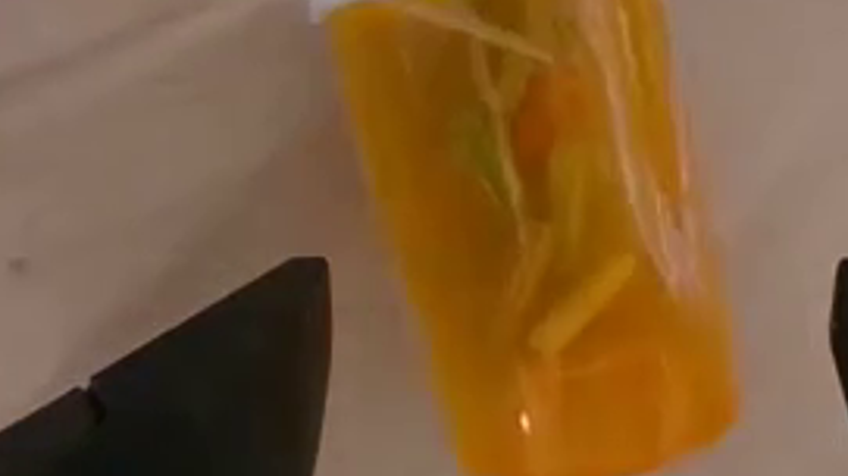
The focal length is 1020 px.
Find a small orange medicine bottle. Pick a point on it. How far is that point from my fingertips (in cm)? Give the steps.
Where the fingertips would meet: at (597, 297), depth ≈ 10.9 cm
Small orange medicine bottle: at (524, 217), depth ≈ 11.5 cm
Forward = object depth − fingertip depth = 11.5 − 10.9 = 0.6 cm
Right of the fingertips ≈ -0.8 cm
Down from the fingertips ≈ -0.8 cm
Straight-line distance = √(forward² + right² + down²) = √(0.6² + (-0.8)² + (-0.8)²) = 1.3 cm
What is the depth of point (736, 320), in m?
0.154
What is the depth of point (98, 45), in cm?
15.0
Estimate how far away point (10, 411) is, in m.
0.146
